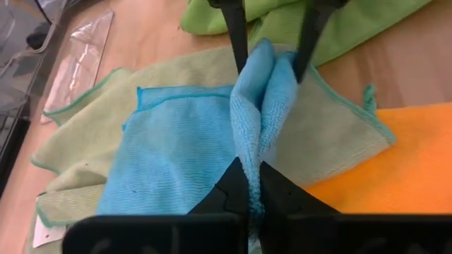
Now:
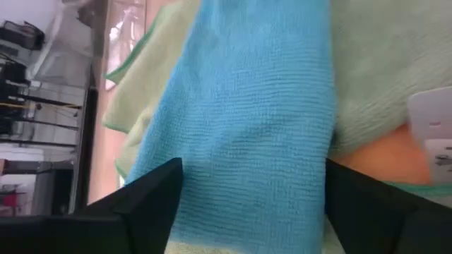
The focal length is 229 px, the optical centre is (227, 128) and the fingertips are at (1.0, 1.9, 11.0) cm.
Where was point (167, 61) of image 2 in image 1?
[110, 119]
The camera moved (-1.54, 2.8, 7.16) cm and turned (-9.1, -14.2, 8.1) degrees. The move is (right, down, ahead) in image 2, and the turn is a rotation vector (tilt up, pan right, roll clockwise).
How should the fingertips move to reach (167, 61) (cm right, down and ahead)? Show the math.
Match in image 1: (110, 119)
Lens distortion: small
Without the rotation = (110, 119) rotated by (9.1, 14.2, -8.1) degrees = (171, 96)
Parallax in y = 96 - 61 = 35 px
Pixels from centre = 96 - 128 = -32 px
Depth = (focal length · move down - pixels from centre · move ahead) / parallax = (229 · 2.8 - (-32) · 7.16) / 35 = (641.2 - (-229.12)) / 35 = 870.32 / 35 = 24.9 cm
Right of the camera = (x - centre x) · depth / focal length = (167 - 227) · 24.9 / 229 = -6.5 cm
Down from the camera = (y - centre y) · depth / focal length = (61 - 128) · 24.9 / 229 = -7.3 cm
From the fingertips = (right, down, depth) - fingertips = (-6.5, -7.3, 24.9) - (1.0, 1.9, 11.0) = (-7.5, -9.2, 13.9) cm
Would closing now pinch that exact spot? no
